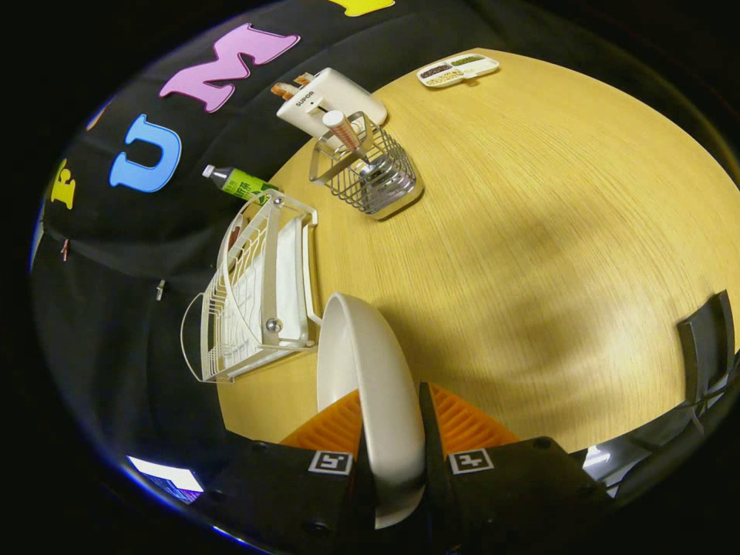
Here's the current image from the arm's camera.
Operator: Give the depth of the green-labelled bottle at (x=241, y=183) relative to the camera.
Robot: Its depth is about 46.2 cm.
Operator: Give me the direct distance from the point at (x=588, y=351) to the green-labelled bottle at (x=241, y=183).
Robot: That's roughly 61.8 cm.
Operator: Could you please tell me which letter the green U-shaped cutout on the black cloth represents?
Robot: It's a U, but it's blue.
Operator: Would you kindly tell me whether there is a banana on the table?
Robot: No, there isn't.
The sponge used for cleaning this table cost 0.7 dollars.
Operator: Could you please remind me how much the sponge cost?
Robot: 0.7 dollars.
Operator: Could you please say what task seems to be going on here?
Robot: Moving a white dish with a gripper.
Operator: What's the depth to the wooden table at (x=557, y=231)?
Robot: Its depth is about 14.4 cm.
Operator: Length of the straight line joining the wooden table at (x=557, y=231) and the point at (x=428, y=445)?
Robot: 17.6 cm
